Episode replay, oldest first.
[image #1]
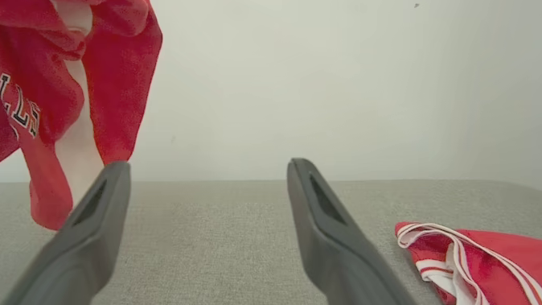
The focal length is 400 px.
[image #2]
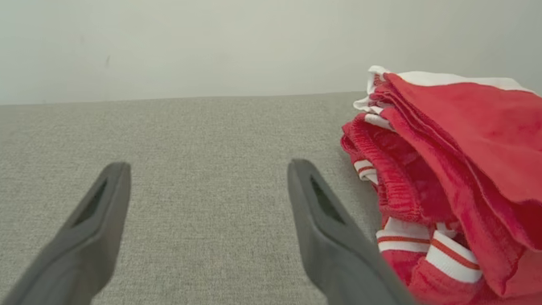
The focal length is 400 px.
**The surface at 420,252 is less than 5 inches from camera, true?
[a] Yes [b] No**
b

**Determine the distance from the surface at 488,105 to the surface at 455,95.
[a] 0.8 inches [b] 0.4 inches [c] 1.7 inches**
a

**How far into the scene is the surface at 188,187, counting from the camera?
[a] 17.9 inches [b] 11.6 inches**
b

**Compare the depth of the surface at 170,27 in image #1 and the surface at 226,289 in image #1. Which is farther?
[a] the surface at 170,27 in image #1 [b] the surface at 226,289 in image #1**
a

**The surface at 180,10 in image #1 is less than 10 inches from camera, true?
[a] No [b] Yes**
a

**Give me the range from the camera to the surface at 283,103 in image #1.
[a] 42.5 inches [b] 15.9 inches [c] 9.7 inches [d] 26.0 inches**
d

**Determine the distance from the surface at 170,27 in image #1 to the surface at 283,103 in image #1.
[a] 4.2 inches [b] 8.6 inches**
b

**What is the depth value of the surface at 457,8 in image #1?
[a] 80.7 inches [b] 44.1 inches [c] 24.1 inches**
c

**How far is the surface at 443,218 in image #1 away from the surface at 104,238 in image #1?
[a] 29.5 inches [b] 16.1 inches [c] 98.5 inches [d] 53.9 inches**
b

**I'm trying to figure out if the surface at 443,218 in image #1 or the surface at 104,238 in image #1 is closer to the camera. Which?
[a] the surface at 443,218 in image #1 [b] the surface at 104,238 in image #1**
b

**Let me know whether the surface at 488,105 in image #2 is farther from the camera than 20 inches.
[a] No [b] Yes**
a

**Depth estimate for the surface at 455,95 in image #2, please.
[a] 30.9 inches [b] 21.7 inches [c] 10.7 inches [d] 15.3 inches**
c

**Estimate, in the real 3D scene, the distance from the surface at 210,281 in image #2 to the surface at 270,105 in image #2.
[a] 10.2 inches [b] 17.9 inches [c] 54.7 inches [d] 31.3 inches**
a

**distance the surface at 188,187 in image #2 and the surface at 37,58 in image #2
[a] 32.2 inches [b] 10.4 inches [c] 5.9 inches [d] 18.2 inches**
d

